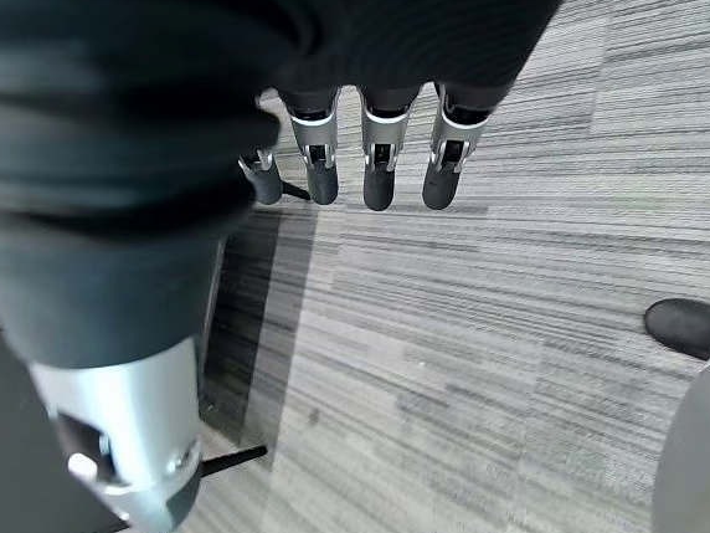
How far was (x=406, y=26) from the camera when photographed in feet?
0.240

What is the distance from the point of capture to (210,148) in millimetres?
65

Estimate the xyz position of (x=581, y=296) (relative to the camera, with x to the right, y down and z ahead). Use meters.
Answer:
(0.335, 0.045, 0.587)

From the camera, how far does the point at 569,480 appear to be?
56.0cm

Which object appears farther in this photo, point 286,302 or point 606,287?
point 286,302

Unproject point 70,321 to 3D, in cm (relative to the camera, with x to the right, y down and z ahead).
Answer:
(-4.5, 0.9, 6.2)

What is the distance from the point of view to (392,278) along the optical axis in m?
0.811

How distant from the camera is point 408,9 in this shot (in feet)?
0.229

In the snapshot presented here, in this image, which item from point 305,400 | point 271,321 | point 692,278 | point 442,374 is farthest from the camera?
point 271,321

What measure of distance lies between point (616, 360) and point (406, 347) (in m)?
0.342

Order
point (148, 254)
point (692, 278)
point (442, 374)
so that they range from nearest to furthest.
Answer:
point (148, 254) < point (692, 278) < point (442, 374)

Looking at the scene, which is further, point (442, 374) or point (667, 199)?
point (442, 374)

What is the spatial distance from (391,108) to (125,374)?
114 mm

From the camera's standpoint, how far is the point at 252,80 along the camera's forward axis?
0.066 meters

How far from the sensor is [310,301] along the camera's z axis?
0.967 meters

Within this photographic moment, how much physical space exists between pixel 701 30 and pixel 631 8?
0.105m

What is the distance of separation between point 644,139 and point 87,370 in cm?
70.2

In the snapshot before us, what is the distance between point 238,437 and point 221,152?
1.194 meters

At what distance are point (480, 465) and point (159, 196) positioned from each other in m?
0.715

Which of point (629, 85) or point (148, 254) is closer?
point (148, 254)

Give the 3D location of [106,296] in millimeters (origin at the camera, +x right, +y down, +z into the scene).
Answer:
(-39, 5, 62)

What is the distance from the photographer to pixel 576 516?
0.547 metres

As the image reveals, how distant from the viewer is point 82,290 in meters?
0.060
